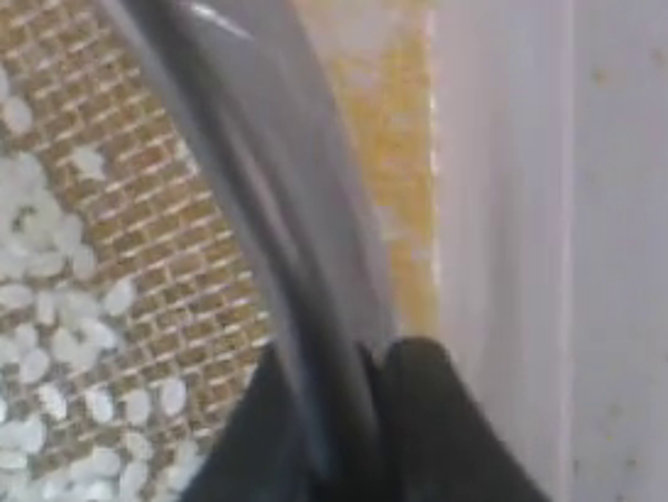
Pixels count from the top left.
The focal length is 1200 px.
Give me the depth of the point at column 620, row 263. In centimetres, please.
about 16.8 centimetres

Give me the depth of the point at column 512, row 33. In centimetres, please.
about 15.6 centimetres

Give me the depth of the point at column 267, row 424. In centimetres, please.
about 10.0 centimetres

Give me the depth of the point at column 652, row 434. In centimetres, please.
about 17.8 centimetres

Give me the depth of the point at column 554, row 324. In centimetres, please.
about 17.3 centimetres

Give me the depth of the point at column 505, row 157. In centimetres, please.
about 16.3 centimetres

